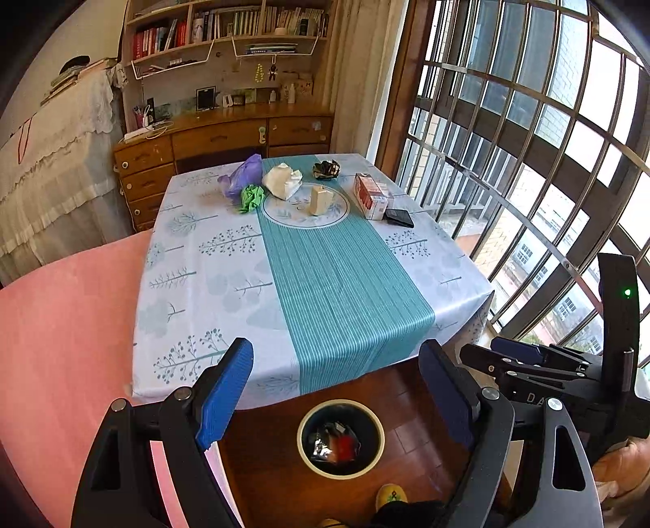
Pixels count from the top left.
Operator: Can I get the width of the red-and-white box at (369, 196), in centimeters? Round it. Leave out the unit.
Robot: 7
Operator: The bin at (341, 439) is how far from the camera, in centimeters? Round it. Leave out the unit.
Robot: 70
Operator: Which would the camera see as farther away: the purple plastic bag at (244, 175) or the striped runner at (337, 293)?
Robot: purple plastic bag
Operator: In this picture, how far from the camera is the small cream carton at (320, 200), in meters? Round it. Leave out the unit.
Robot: 0.51
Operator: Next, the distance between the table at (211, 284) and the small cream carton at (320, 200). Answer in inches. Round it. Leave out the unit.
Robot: 11
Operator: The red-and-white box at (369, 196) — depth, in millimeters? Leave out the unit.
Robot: 522
